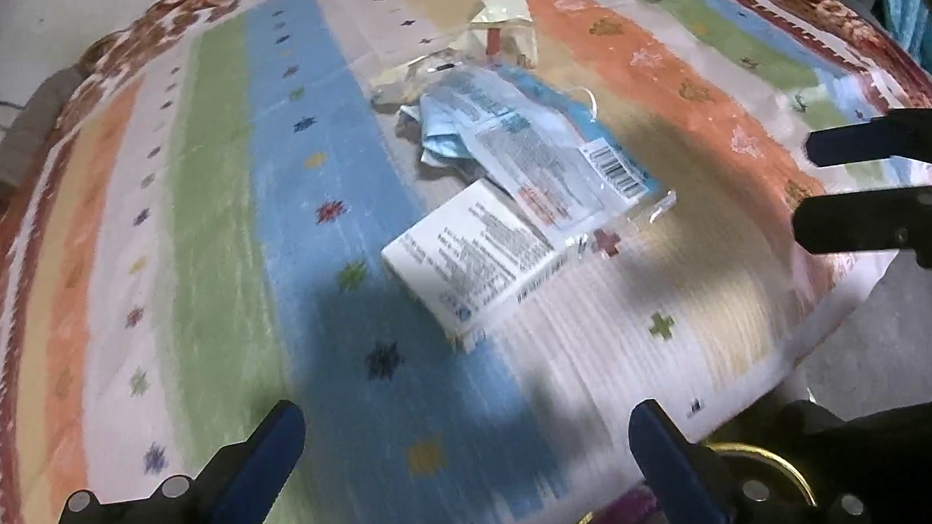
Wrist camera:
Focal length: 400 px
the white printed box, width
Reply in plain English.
In reality, the white printed box is 7.0 cm wide.

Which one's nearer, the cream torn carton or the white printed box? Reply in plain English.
Between the white printed box and the cream torn carton, the nearer to the camera turns out to be the white printed box.

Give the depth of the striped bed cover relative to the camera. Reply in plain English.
Measured from the camera, the striped bed cover is 27.6 cm away.

